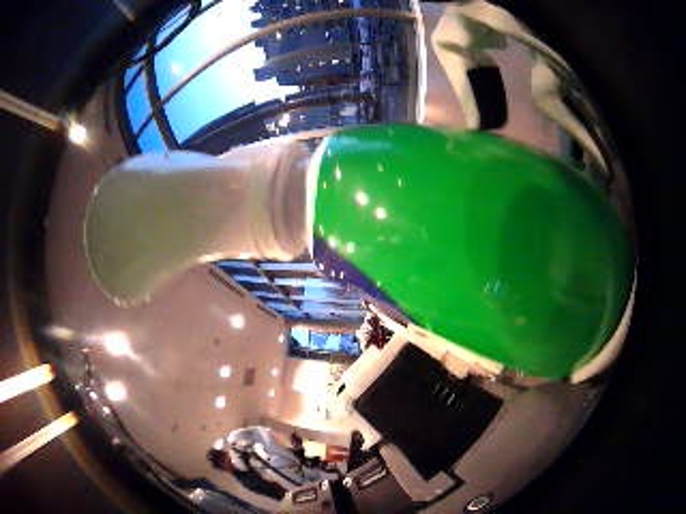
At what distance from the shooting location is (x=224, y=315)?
3352 millimetres

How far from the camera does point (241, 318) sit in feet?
12.913

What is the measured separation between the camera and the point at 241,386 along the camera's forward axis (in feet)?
10.457

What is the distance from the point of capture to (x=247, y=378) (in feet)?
11.545

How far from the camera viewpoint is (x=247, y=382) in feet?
11.357

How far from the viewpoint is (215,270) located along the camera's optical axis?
3320 mm

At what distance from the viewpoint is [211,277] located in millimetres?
3171

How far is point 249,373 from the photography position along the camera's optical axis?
365.4cm

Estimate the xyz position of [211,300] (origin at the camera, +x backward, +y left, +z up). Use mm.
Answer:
(-3061, 3014, -1090)

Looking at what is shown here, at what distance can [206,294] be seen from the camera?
297.8 cm
